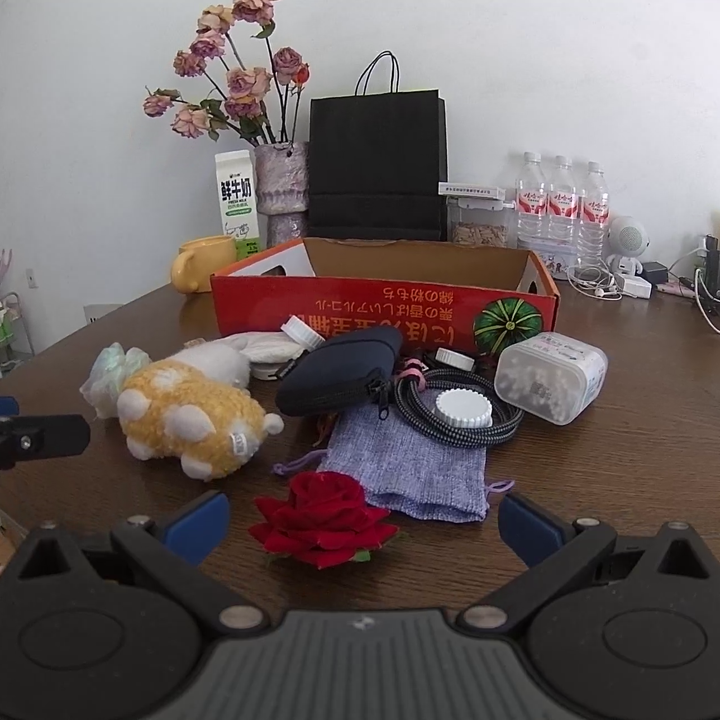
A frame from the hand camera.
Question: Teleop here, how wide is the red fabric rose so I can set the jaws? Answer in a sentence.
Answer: The span of the red fabric rose from edge to edge is 1.9 inches.

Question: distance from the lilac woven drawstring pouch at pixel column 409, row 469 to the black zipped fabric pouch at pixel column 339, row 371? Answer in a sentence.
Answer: The actual distance between the lilac woven drawstring pouch at pixel column 409, row 469 and the black zipped fabric pouch at pixel column 339, row 371 is close to 2.8 inches.

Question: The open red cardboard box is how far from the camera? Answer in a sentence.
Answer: The z-distance from the camera to the open red cardboard box is 14.0 inches.

